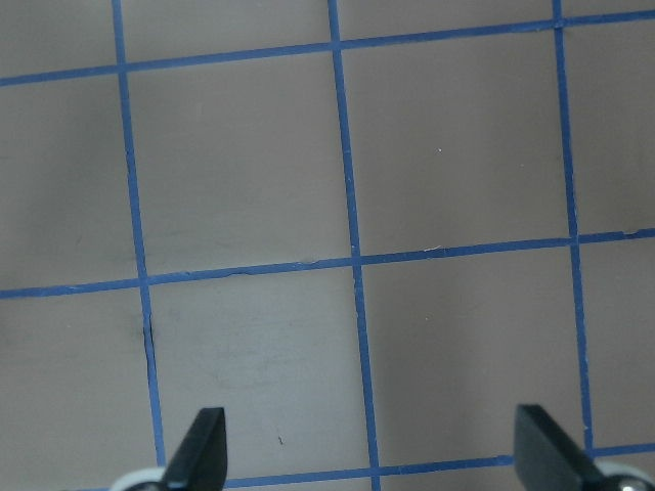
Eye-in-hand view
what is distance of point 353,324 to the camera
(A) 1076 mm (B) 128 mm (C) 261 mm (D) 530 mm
D
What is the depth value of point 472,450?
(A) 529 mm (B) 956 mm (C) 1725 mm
A
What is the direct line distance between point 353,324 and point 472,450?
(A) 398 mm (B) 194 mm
B
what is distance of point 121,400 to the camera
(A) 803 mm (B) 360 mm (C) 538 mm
C
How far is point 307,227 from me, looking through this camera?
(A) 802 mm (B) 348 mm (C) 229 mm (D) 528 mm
D
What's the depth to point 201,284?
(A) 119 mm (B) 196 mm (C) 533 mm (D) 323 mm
C
